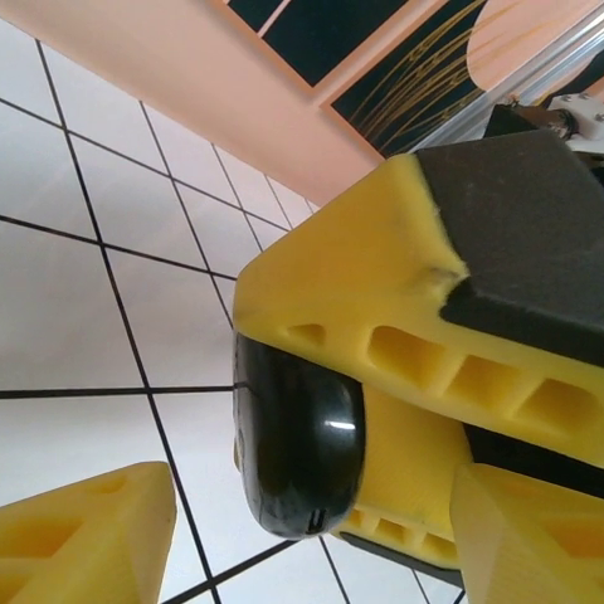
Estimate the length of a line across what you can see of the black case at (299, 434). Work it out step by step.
Real span ≈ 3.1 cm
Endpoints: (299, 357), (299, 539)
Span in the image = 539 - 357 = 182 px
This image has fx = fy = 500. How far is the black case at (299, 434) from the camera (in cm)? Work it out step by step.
Depth = focal length · real span / span in the image = 500 · 3.1 / 182 = 8.5 cm
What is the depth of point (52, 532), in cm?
7.1
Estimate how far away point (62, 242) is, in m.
0.28
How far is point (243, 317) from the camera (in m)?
0.08
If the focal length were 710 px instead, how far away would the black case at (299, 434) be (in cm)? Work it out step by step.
Depth = focal length · real span / span in the image = 710 · 3.1 / 182 = 12.1 cm
